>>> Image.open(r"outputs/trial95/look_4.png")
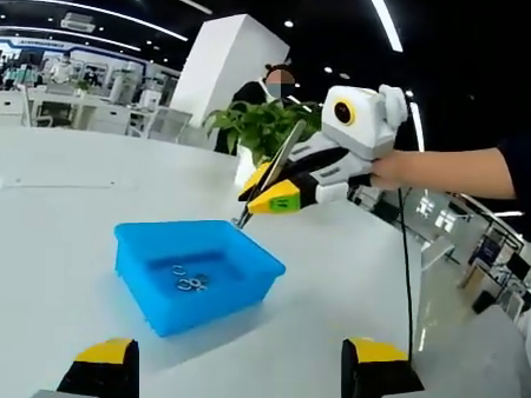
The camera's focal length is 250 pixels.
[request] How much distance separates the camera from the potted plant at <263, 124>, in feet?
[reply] About 2.2 feet from the camera.
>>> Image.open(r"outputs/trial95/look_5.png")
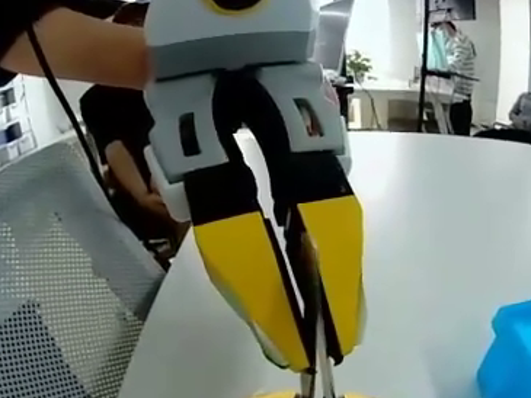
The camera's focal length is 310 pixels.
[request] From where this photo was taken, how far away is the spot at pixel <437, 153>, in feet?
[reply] That's 1.7 feet.
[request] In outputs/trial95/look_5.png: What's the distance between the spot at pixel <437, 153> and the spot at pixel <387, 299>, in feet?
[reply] Best guess: 1.4 feet.
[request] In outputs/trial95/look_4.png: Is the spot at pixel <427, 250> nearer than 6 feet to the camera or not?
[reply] Yes
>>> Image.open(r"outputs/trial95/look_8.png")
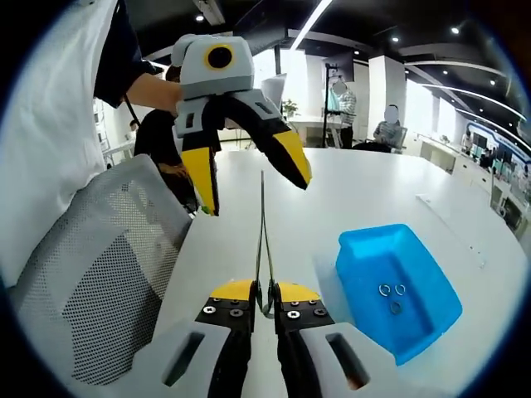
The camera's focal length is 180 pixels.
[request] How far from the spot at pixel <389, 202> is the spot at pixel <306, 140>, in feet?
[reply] 9.0 feet or so.
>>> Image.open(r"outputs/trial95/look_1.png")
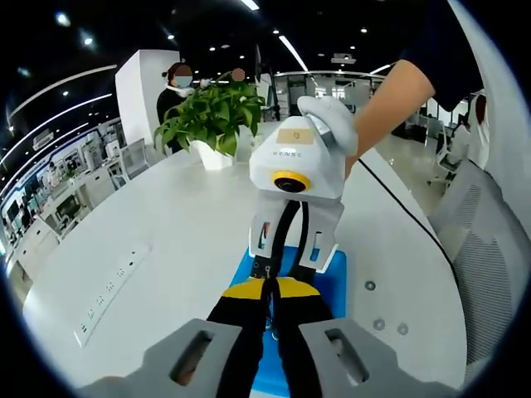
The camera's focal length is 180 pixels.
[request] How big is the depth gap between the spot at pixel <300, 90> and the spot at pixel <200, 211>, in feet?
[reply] Approximately 14.7 feet.
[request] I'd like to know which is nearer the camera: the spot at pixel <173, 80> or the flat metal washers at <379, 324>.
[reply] Should be the flat metal washers at <379, 324>.
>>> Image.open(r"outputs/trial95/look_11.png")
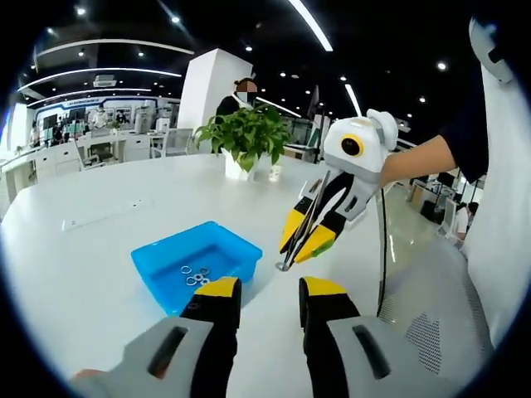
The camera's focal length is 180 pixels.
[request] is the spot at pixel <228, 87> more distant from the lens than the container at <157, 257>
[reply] Yes
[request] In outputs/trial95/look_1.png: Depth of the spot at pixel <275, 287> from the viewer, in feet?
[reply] 0.3 feet from the camera.
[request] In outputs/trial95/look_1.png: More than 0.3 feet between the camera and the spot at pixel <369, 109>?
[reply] Yes
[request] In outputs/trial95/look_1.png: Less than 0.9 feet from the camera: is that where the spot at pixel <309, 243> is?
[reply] Yes
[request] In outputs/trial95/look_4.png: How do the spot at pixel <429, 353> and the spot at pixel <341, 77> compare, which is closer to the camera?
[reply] The spot at pixel <429, 353>, I think.
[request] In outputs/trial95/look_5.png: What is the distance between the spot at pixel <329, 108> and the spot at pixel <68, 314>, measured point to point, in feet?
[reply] ~0.7 feet
